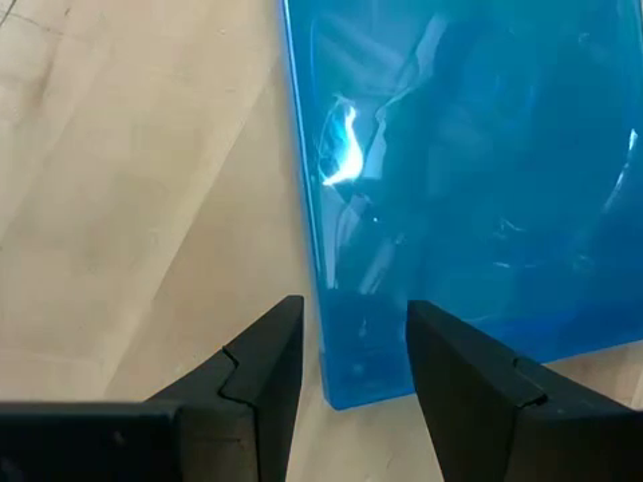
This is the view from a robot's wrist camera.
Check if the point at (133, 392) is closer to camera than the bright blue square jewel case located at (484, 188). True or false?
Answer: true
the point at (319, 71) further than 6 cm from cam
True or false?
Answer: true
